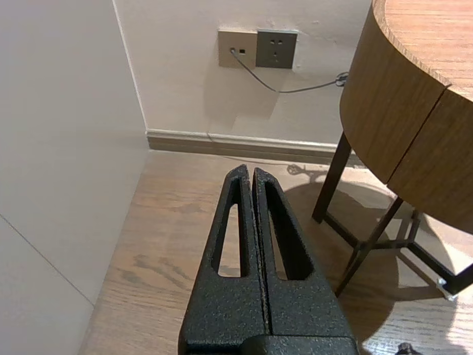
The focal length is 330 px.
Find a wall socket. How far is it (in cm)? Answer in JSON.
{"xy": [276, 48], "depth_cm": 76.2}
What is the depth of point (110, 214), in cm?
88.5
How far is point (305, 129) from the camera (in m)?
0.948
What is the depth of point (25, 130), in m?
0.547
